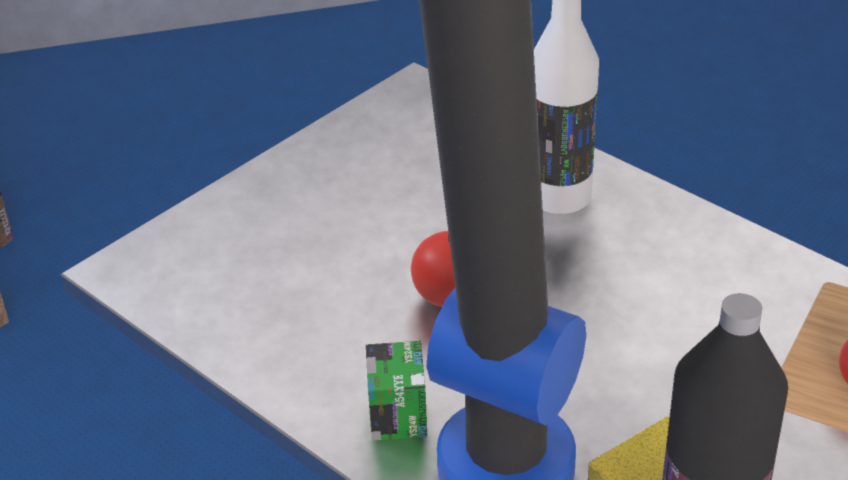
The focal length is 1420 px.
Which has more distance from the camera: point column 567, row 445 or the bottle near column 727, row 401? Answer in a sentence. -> Point column 567, row 445 is further.
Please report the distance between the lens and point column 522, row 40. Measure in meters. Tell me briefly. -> Roughly 0.98 meters from the viewpoint.
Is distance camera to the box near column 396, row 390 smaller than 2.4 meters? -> Yes.
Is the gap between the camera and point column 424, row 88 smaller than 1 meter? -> No.
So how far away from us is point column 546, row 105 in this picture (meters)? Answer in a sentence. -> I'd say 1.57 meters.
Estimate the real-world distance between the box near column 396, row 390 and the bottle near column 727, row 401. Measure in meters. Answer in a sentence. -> It's about 0.37 meters.
